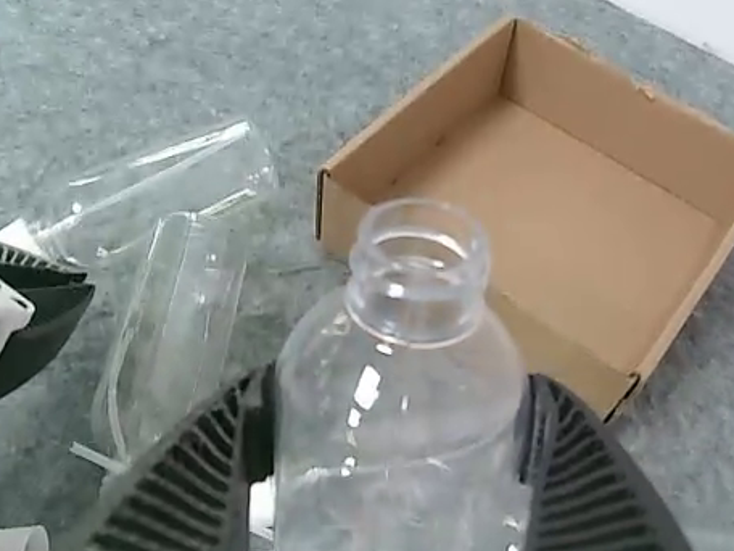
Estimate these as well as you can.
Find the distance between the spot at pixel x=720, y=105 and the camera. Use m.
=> The spot at pixel x=720, y=105 appears at a camera distance of 0.436 meters.
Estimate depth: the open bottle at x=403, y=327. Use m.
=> The distance from the camera to the open bottle at x=403, y=327 comes out to 0.116 meters.
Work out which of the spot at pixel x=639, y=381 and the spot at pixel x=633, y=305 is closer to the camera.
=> Weighing the spot at pixel x=639, y=381 against the spot at pixel x=633, y=305 for camera distance, the nearer is the spot at pixel x=639, y=381.
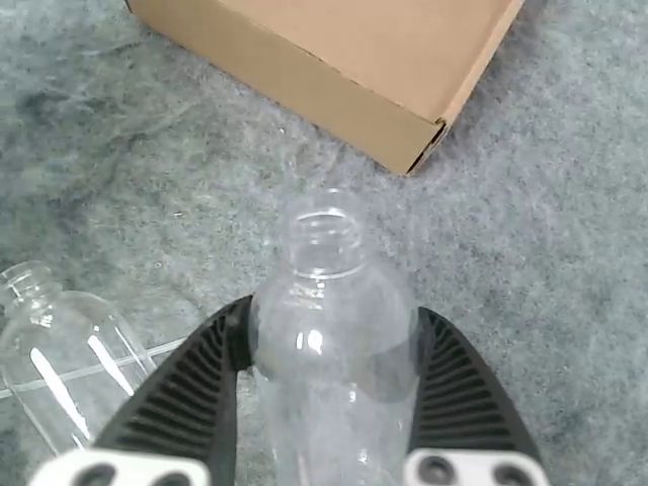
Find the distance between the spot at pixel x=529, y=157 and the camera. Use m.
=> The spot at pixel x=529, y=157 appears at a camera distance of 0.239 meters.
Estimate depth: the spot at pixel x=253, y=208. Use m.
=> The distance from the camera to the spot at pixel x=253, y=208 comes out to 0.213 meters.
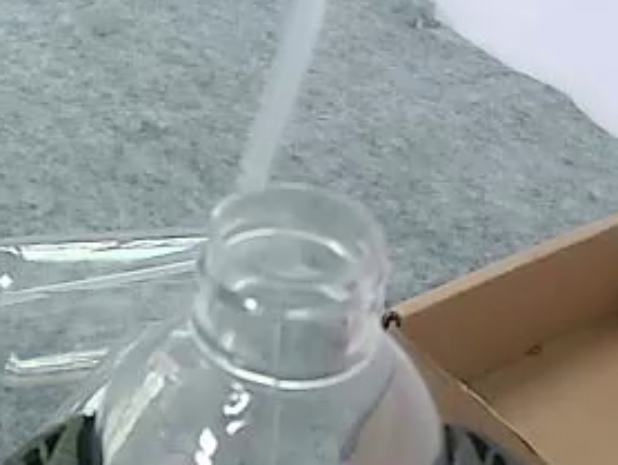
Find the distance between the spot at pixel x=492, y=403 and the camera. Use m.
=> The spot at pixel x=492, y=403 appears at a camera distance of 0.330 meters.
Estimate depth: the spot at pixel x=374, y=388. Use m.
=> The distance from the camera to the spot at pixel x=374, y=388 comes out to 0.120 meters.
